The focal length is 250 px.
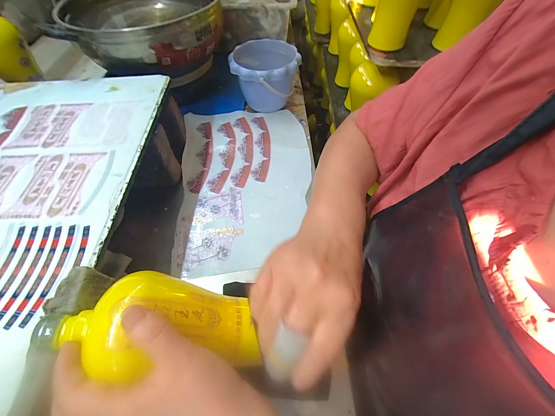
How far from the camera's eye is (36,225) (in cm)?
29.5

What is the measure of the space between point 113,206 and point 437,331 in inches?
14.28

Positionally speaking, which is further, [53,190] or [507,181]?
[53,190]

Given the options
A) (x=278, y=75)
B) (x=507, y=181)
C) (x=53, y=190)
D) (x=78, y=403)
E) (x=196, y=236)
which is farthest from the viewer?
(x=278, y=75)

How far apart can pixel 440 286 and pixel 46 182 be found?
47.1 centimetres

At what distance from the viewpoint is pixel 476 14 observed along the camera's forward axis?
42.3 cm

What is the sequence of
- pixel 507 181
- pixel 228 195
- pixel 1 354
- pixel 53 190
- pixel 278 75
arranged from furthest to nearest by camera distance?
pixel 278 75, pixel 228 195, pixel 53 190, pixel 1 354, pixel 507 181

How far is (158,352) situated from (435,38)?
65.3 centimetres

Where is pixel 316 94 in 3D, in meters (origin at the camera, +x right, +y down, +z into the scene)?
(0.206, -0.599, 1.302)

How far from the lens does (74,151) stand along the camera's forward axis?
362 mm

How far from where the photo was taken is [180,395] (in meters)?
0.167

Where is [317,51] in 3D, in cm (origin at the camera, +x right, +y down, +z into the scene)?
(20.7, -81.0, 127.6)

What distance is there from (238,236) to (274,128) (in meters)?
0.306

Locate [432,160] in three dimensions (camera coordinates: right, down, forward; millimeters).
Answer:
(148, -45, 236)

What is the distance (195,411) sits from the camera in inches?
6.52

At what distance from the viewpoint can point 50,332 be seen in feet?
0.664

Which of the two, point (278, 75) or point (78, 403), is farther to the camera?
point (278, 75)

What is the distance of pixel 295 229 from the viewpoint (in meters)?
0.426

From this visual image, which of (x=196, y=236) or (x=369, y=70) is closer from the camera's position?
(x=196, y=236)

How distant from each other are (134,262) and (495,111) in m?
0.473

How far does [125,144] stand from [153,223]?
14.4cm

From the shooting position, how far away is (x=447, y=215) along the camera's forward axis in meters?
0.199

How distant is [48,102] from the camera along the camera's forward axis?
0.431 meters
